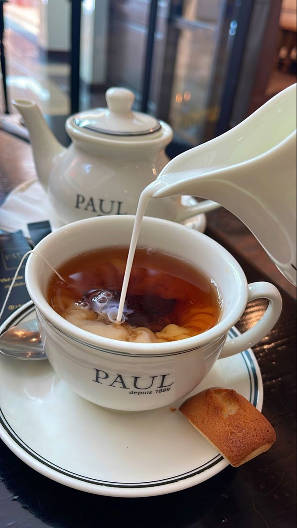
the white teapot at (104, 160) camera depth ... 44.4 centimetres
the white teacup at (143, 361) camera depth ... 30.4 centimetres
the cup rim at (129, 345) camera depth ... 29.8 centimetres
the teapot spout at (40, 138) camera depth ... 48.0 centimetres
